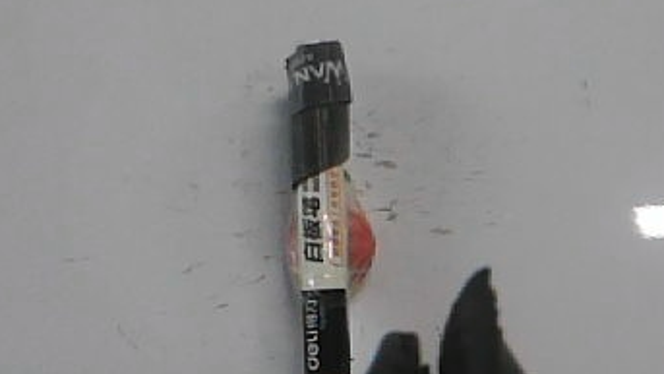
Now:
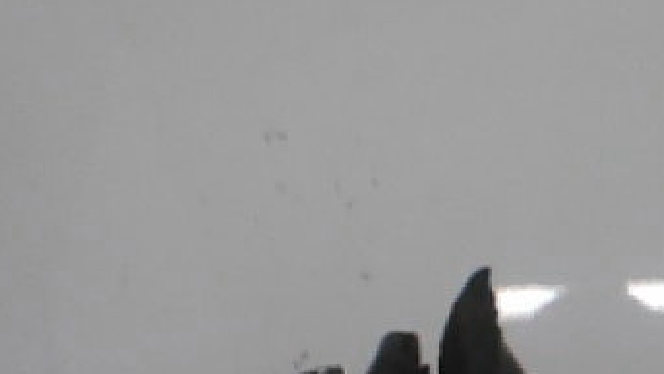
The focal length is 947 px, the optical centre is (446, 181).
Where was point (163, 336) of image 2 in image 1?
[143, 22]
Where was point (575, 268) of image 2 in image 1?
out of view
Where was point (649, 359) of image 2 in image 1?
out of view
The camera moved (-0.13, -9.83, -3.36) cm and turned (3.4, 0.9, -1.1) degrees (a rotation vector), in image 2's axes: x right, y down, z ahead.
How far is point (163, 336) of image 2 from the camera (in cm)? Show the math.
Same point in image 1: (143, 22)
Lens distortion: small
Without the rotation = (143, 22) rotated by (-3.4, -0.9, 1.1) degrees = (132, 73)
Parallax in y = 73 − 336 = -263 px
Pixels from centre = 73 − 181 = -108 px
Depth = (focal length × move down − pixels from centre × move ahead) ÷ parallax = (947 × (-9.83) − (-108) × (-3.36)) ÷ (-263) = (-9309.01 − 362.88) ÷ (-263) = -9671.89 ÷ (-263) = 36.8 cm
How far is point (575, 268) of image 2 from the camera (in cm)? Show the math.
Same point in image 1: out of view, so can't triangulate
Depth by eye ≈ 37.7 cm
